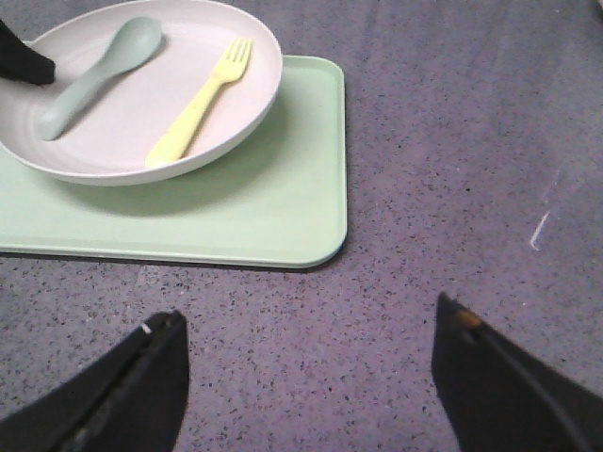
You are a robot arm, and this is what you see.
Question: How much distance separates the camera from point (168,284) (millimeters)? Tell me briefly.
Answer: Measured from the camera, point (168,284) is 301 mm away.

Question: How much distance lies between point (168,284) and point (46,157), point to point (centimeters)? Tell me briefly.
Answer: The direct distance between point (168,284) and point (46,157) works out to 14.2 cm.

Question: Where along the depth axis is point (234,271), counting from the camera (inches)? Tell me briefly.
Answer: Point (234,271) appears at a camera distance of 12.2 in.

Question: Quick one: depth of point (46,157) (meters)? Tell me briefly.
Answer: Looking through the camera, point (46,157) is about 0.346 m away.

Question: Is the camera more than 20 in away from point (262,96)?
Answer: No.

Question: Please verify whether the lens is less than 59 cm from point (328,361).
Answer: Yes.

